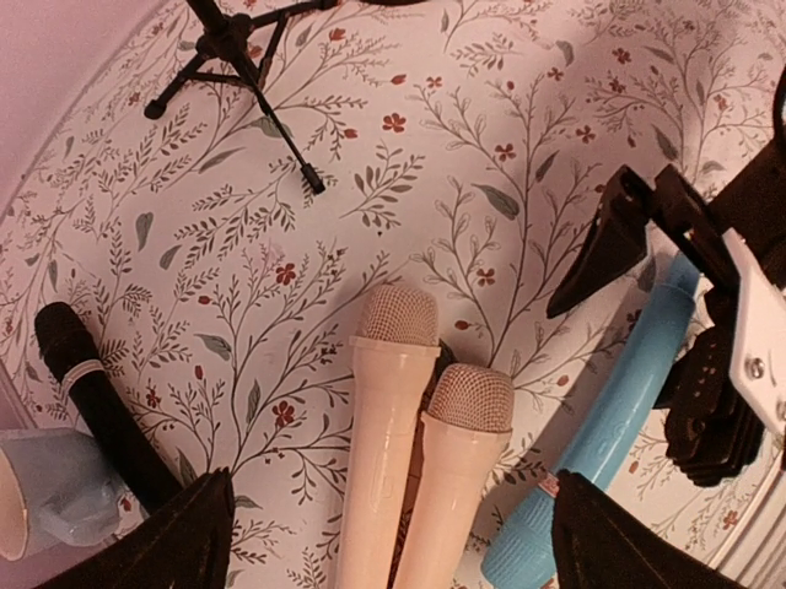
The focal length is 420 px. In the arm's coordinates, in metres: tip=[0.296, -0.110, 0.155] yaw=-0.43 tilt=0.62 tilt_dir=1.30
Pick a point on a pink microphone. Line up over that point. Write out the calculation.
Pink microphone: pixel (397, 340)
Where the gripper would land: (417, 425)
Error right in the picture ≈ -0.009 m
Error up in the picture ≈ 0.045 m
Picture right, in the arm's axes = (cos(yaw), sin(yaw)) = (cos(-0.43), sin(-0.43)) = (0.909, -0.417)
Picture up, in the arm's axes = (-sin(yaw), cos(yaw)) = (0.417, 0.909)
Move = error right × picture right + error up × picture up = -0.009 × (0.909, -0.417) + 0.045 × (0.417, 0.909) = (0.011, 0.045) m
Target = tip + move = (0.296, -0.110) + (0.011, 0.045) = (0.307, -0.065) m
Distance to move = √(0.011² + 0.045²) = 0.046 m
Lined up before the move (within 0.02 m)? 0.046 ≥ 0.02, so no
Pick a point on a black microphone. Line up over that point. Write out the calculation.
Black microphone: pixel (69, 350)
Where the gripper would land: (417, 425)
Error right in the picture ≈ -0.250 m
Error up in the picture ≈ 0.033 m
Picture right, in the arm's axes = (cos(yaw), sin(yaw)) = (cos(-0.43), sin(-0.43)) = (0.909, -0.417)
Picture up, in the arm's axes = (-sin(yaw), cos(yaw)) = (0.417, 0.909)
Move = error right × picture right + error up × picture up = -0.250 × (0.909, -0.417) + 0.033 × (0.417, 0.909) = (-0.213, 0.134) m
Target = tip + move = (0.296, -0.110) + (-0.213, 0.134) = (0.083, 0.024) m
Distance to move = √((-0.213)² + 0.134²) = 0.252 m
Lined up before the move (within 0.02 m)? 0.252 ≥ 0.02, so no
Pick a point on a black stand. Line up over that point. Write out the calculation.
Black stand: pixel (225, 39)
Where the gripper would land: (417, 425)
Error right in the picture ≈ -0.116 m
Error up in the picture ≈ 0.231 m
Picture right, in the arm's axes = (cos(yaw), sin(yaw)) = (cos(-0.43), sin(-0.43)) = (0.909, -0.417)
Picture up, in the arm's axes = (-sin(yaw), cos(yaw)) = (0.417, 0.909)
Move = error right × picture right + error up × picture up = -0.116 × (0.909, -0.417) + 0.231 × (0.417, 0.909) = (-0.009, 0.258) m
Target = tip + move = (0.296, -0.110) + (-0.009, 0.258) = (0.287, 0.148) m
Distance to move = √((-0.009)² + 0.258²) = 0.258 m
Lined up before the move (within 0.02 m)? 0.258 ≥ 0.02, so no
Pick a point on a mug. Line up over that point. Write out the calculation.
Mug: pixel (62, 491)
Where the gripper would land: (417, 425)
Error right in the picture ≈ -0.213 m
Error up in the picture ≈ -0.057 m
Picture right, in the arm's axes = (cos(yaw), sin(yaw)) = (cos(-0.43), sin(-0.43)) = (0.909, -0.417)
Picture up, in the arm's axes = (-sin(yaw), cos(yaw)) = (0.417, 0.909)
Move = error right × picture right + error up × picture up = -0.213 × (0.909, -0.417) + (-0.057) × (0.417, 0.909) = (-0.217, 0.037) m
Target = tip + move = (0.296, -0.110) + (-0.217, 0.037) = (0.079, -0.073) m
Distance to move = √((-0.217)² + 0.037²) = 0.220 m
Lined up before the move (within 0.02 m)? 0.220 ≥ 0.02, so no
